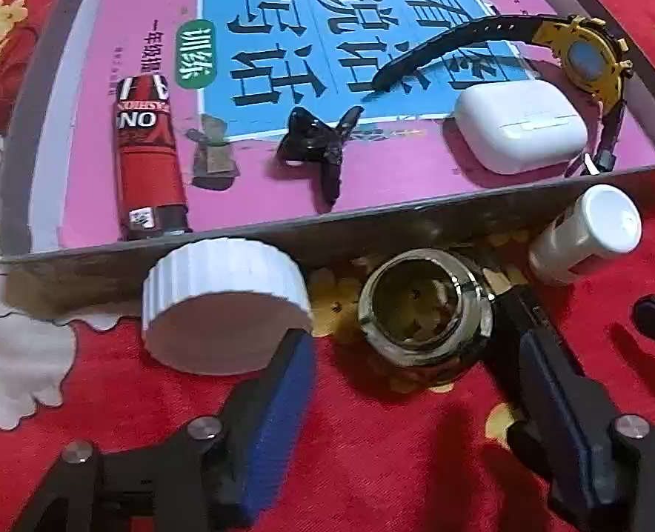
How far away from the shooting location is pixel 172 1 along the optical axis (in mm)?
205

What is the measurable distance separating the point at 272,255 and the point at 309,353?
28mm

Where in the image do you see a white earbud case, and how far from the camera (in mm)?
(519,129), 161 mm

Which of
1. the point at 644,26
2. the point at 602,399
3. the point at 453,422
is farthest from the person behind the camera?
the point at 644,26

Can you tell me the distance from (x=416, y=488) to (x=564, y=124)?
0.154m

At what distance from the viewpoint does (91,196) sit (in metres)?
0.154

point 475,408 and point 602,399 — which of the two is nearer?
point 602,399

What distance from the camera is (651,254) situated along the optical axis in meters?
0.179

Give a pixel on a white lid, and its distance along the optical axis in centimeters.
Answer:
(226, 307), 11.6 centimeters

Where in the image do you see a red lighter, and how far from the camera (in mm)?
(148,162), 150 mm

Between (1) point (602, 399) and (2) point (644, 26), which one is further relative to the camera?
(2) point (644, 26)

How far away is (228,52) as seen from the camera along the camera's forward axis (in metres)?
0.192

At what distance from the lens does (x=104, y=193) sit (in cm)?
15.5

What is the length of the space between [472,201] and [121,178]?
0.396 feet

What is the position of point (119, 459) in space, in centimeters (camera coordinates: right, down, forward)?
(-4.4, 3.9, 8.0)

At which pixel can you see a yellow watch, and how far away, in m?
[585,58], 0.191 m

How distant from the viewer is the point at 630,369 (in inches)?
5.98

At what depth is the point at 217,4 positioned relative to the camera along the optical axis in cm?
20.7

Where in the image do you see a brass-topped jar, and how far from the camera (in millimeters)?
(426, 321), 130 millimeters

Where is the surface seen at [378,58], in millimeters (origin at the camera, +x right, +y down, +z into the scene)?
(21, -97, 198)

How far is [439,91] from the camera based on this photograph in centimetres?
19.4

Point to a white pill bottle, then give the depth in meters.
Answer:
(589, 233), 0.133 meters

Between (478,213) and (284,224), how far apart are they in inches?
2.66
